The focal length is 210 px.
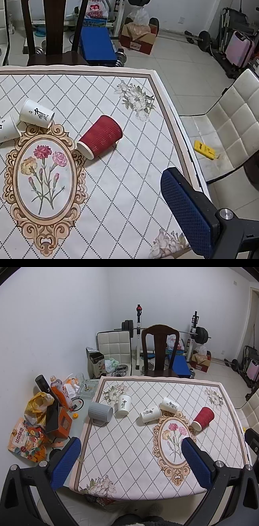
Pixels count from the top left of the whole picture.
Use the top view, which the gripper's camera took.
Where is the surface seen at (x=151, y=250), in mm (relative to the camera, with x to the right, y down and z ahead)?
(76, 311, 484)

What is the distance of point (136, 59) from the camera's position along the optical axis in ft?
7.33

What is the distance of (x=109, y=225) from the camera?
0.49 metres

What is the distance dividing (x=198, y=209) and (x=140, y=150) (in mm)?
567

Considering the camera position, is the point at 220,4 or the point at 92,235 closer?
the point at 92,235

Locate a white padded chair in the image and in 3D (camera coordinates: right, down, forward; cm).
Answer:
[242,122], at (65.3, -2.2, 107.9)

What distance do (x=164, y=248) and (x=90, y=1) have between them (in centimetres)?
219.9

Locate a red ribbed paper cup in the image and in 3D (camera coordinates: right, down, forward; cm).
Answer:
(100,137), at (-7.6, 2.0, 55.5)

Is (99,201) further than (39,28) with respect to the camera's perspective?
No

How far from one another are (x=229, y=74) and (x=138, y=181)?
103.20 inches

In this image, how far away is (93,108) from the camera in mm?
695

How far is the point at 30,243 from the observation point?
0.40 m

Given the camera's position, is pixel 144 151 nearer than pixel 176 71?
Yes

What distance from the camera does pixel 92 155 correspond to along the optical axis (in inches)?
21.45

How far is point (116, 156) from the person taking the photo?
0.61 m

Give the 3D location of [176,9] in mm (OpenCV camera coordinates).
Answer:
(750, -1606, 2551)

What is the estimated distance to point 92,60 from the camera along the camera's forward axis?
1688 millimetres

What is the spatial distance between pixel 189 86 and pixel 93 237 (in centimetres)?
203.0

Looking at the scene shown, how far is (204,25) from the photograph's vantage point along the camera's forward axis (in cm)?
290.5
